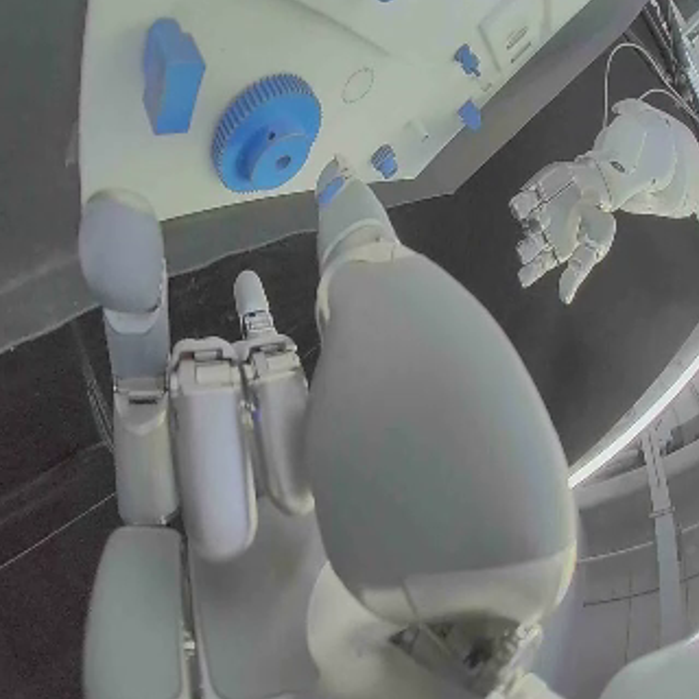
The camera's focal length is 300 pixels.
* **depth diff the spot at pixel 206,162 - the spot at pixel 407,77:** -4.2 centimeters.
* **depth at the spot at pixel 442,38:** 14.5 centimeters.
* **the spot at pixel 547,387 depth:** 107.2 centimeters.
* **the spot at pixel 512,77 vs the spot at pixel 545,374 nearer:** The spot at pixel 512,77.
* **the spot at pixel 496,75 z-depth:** 23.8 centimeters.
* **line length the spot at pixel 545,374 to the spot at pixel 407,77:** 119.6 centimeters.
